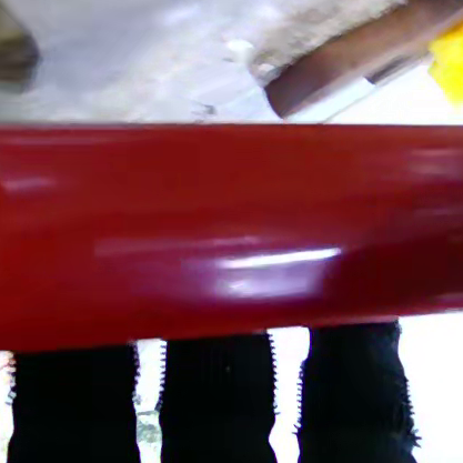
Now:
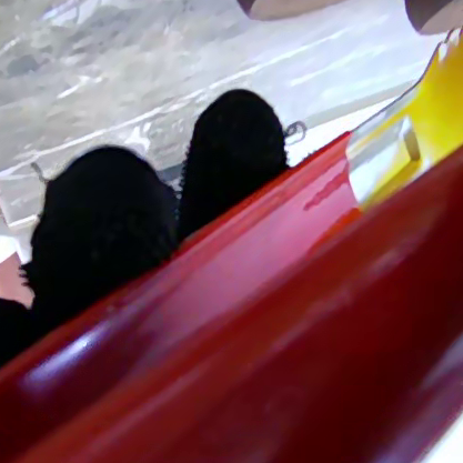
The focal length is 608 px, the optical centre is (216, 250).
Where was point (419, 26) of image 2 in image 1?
[373, 86]
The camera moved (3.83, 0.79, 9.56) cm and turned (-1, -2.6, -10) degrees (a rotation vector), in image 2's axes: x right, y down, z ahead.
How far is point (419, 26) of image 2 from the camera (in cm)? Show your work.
In image 1: (373, 86)
Lens distortion: small
Corrected for the turn = (373, 86) rotated by (1, 2.6, 10) degrees = (431, 105)
Shift in y = 105 − 26 = 79 px
Pixels from centre = 105 − 250 = -145 px
Depth = (focal length × move down − pixels from centre × move ahead) / shift = (608 × 0.79 − (-145) × 9.56) / 79 = (480.32 − (-1386.2)) / 79 = 1866.52 / 79 = 23.6 cm
